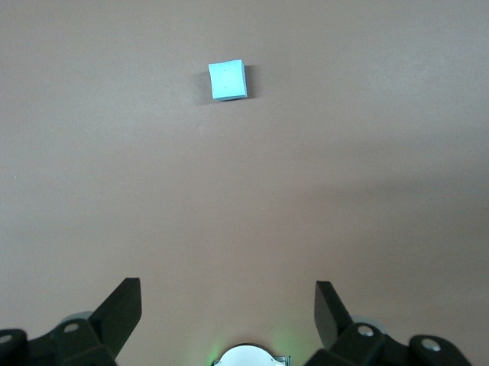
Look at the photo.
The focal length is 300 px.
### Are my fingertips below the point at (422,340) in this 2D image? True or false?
False.

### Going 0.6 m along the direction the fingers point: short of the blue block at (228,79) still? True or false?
False.

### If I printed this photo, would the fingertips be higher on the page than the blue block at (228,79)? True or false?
False.

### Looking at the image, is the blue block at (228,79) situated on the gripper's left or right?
That's left.

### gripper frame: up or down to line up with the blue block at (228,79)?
You'd move up.

